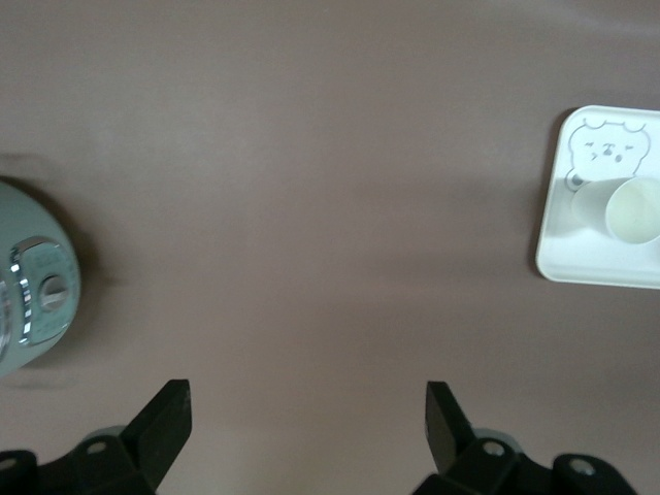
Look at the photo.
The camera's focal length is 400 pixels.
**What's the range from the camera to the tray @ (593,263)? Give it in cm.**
52.6 centimeters

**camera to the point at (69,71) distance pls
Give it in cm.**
47.5 centimeters

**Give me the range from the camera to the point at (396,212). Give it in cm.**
51.4 centimeters

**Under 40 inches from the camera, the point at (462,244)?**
yep

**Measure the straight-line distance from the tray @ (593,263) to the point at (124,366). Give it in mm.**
656 millimeters

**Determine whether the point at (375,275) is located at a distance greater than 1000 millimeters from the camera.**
nope

